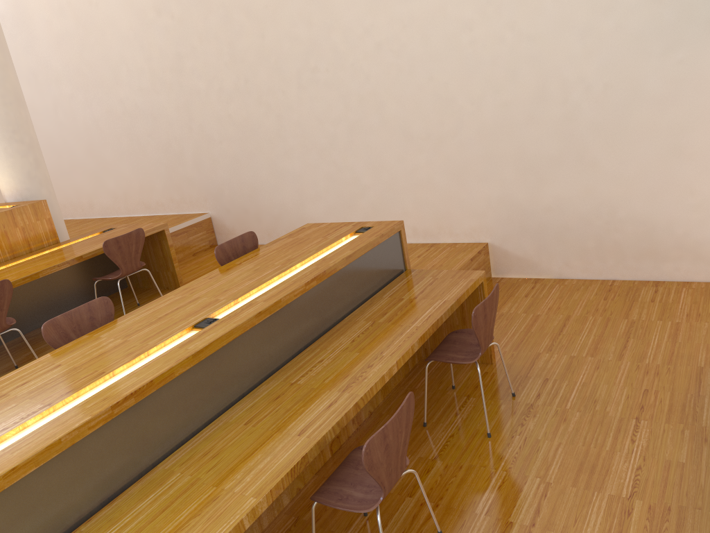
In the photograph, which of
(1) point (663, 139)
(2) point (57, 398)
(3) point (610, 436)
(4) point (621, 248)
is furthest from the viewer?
(4) point (621, 248)

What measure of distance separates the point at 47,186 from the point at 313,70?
2.67 metres

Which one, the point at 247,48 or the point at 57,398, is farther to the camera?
the point at 247,48

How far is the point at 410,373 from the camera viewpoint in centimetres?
389

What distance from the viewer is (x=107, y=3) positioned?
6491 millimetres

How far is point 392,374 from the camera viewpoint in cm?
272

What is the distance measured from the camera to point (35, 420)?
2135 mm

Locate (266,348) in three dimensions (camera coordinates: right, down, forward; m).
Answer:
(-0.41, 0.37, 2.82)

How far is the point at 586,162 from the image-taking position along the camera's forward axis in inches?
180

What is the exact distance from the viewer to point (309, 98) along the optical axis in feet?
18.4

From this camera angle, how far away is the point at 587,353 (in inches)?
147

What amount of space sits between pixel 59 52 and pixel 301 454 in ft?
22.0

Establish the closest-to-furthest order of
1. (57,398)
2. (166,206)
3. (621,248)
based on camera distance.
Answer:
(57,398)
(621,248)
(166,206)

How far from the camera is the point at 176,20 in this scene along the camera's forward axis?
610 centimetres

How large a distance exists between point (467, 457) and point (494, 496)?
12.3 inches

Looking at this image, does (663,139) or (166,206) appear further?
(166,206)

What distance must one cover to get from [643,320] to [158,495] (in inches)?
128

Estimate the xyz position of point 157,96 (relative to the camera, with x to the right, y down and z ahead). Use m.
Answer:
(-2.12, -1.82, 6.59)

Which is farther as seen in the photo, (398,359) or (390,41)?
(390,41)

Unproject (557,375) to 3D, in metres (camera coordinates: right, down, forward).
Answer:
(1.17, 0.63, 3.56)

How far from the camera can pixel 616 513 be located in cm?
247

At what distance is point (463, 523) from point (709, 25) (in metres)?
3.44

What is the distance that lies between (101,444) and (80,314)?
3.58 ft
